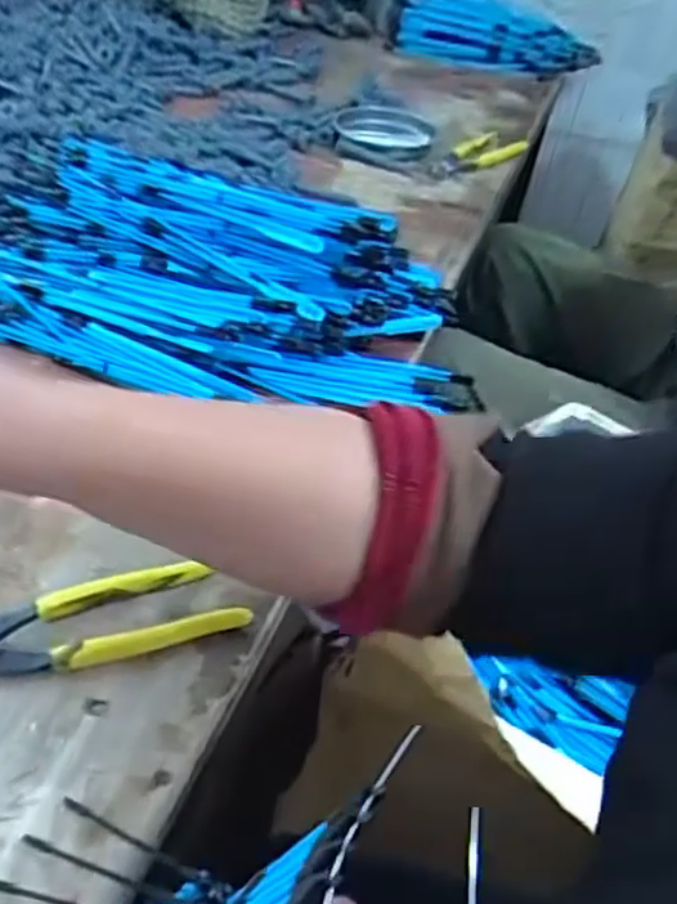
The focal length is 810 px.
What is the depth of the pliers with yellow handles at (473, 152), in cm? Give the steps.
Opposite edges: (429, 167), (528, 140)
Real size ~ 12.0 cm
Size in the image = sqrt((528 - 429)**2 + (167 - 140)**2) = 103 px
Depth = focal length * real size / size in the image = 810 * 12.0 / 103 = 94.4 cm
